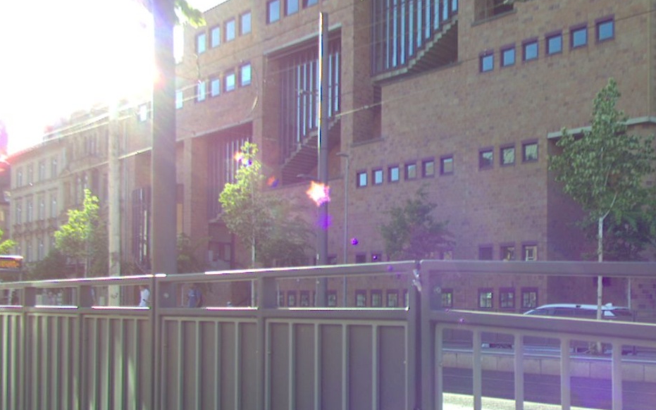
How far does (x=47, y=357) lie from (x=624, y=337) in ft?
43.2

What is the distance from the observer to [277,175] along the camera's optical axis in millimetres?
46555

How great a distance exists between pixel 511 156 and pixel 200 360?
2083cm

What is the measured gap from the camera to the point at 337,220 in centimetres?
3977

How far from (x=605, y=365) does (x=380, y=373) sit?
4.33 meters

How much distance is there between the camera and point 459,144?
33665 millimetres

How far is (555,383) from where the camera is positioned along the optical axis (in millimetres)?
11394

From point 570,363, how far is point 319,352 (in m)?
6.82

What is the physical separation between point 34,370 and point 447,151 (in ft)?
103

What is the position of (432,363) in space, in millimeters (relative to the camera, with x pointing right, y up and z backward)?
(2199, -3196, -14309)

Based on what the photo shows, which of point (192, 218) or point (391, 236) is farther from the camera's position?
point (192, 218)

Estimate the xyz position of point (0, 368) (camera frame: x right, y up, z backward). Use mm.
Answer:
(-1837, -916, -4191)

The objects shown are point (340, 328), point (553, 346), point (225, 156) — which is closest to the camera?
point (553, 346)

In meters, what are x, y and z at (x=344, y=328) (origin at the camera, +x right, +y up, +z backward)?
(0.52, -3.53, -20.49)

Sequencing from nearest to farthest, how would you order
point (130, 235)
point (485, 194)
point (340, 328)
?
point (340, 328)
point (485, 194)
point (130, 235)

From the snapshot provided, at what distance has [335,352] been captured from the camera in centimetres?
1659

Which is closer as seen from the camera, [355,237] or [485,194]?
[485,194]

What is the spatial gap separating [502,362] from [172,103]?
11050mm

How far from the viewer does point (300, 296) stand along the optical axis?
222 centimetres

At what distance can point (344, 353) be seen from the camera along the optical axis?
1633 centimetres

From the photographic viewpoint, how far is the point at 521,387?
10781 mm

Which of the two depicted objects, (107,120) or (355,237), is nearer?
(107,120)

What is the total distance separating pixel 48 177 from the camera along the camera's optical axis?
72.0 m
